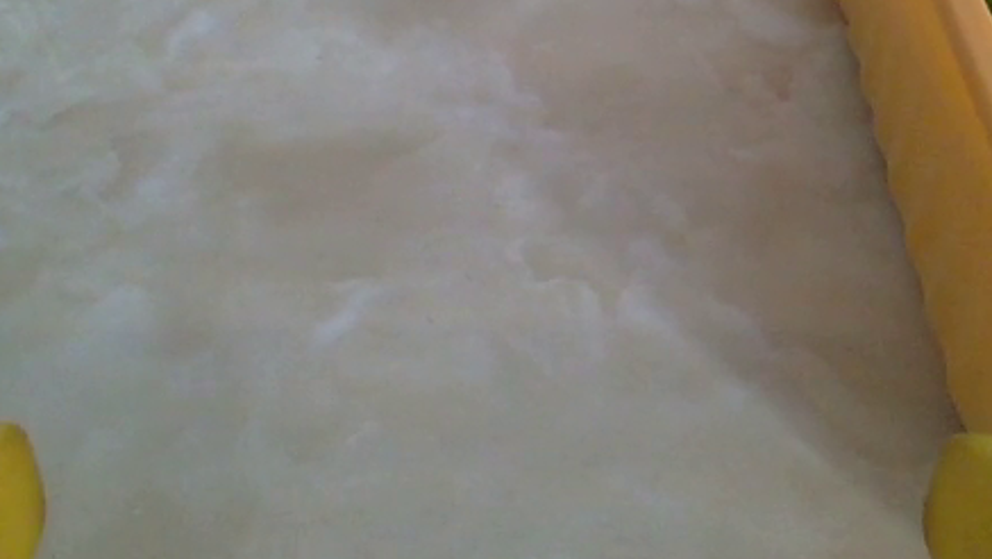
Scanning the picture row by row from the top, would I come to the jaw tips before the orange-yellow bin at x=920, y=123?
No.
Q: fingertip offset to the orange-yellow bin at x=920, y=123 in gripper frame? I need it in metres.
The fingertips need to go 0.083 meters to the right, 0.003 meters up and 0.084 meters forward.
